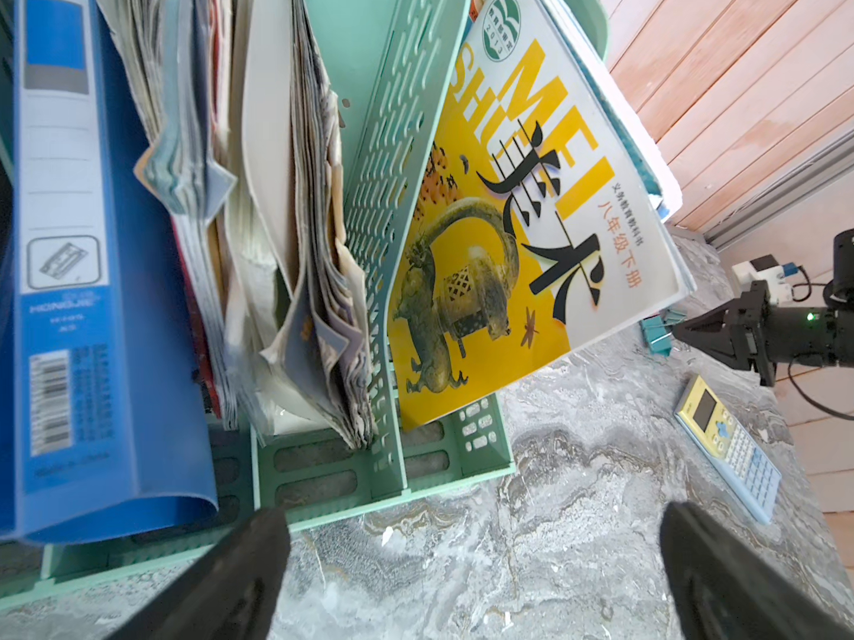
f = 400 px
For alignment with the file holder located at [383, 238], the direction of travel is left.
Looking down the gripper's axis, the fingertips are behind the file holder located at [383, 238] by 20cm.
